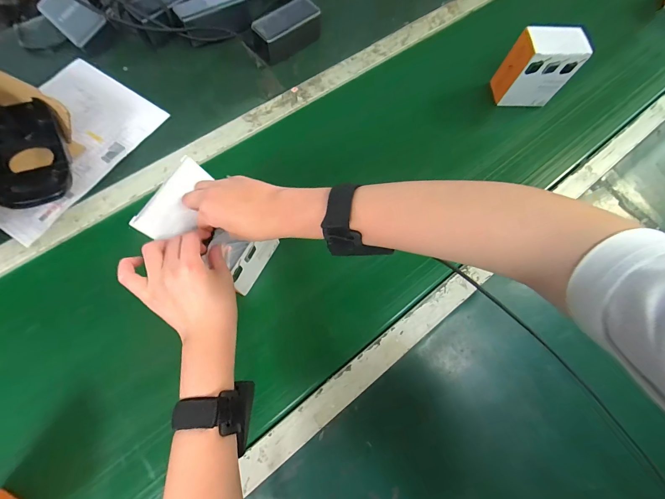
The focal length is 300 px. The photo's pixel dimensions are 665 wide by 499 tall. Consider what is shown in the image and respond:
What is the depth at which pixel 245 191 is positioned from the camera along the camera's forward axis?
297mm

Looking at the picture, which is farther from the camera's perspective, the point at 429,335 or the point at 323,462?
the point at 429,335

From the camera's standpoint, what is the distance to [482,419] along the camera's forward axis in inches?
16.65

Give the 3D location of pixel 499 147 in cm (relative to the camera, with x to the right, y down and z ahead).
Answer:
(31.7, -19.4, 57.6)

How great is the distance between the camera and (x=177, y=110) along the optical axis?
536 mm

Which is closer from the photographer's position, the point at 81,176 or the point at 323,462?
the point at 323,462

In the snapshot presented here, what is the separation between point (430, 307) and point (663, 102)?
2.075 feet

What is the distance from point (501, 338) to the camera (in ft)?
1.478

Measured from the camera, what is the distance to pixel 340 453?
389 millimetres

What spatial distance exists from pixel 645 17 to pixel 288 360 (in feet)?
3.628

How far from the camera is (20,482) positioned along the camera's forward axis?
359mm

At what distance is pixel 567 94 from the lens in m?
0.597

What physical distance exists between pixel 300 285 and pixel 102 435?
315 mm

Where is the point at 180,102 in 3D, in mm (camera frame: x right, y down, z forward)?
(-272, -264, 543)

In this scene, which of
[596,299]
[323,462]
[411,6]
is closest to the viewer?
[596,299]

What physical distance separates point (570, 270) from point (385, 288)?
0.959 feet

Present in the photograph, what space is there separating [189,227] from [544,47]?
600 mm

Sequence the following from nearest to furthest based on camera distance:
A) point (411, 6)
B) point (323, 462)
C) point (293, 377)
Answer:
1. point (323, 462)
2. point (293, 377)
3. point (411, 6)

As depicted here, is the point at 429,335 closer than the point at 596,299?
No

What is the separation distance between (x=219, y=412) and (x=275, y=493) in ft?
0.671

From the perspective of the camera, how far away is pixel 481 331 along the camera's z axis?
0.455 m

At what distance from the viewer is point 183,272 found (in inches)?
10.96

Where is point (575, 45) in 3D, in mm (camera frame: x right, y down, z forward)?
(388, -327, 484)
